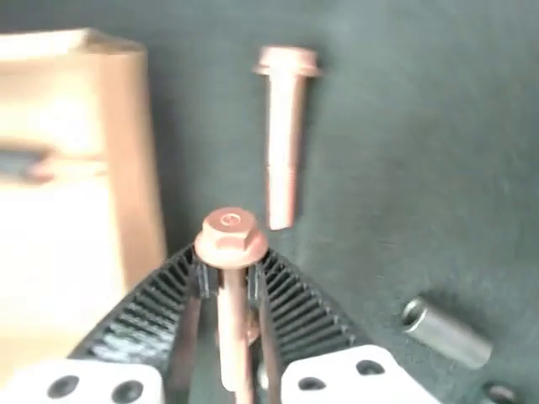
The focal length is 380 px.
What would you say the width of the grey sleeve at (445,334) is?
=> For the grey sleeve at (445,334), the width is 1.7 cm.
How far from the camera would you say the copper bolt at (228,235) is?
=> Relative to the camera, the copper bolt at (228,235) sits at a depth of 11.2 cm.
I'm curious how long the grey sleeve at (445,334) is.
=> Measured end to end, the grey sleeve at (445,334) is approximately 4.3 cm.
